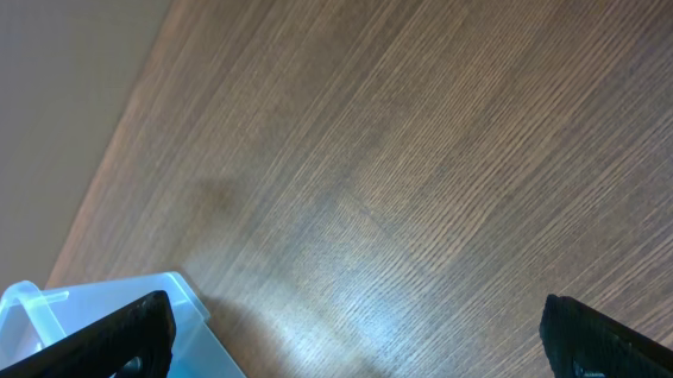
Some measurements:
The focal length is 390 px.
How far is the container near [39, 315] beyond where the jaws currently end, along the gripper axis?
14.0 centimetres
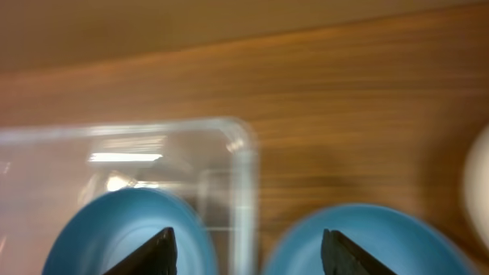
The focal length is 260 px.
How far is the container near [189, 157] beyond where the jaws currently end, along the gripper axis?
24.1 centimetres
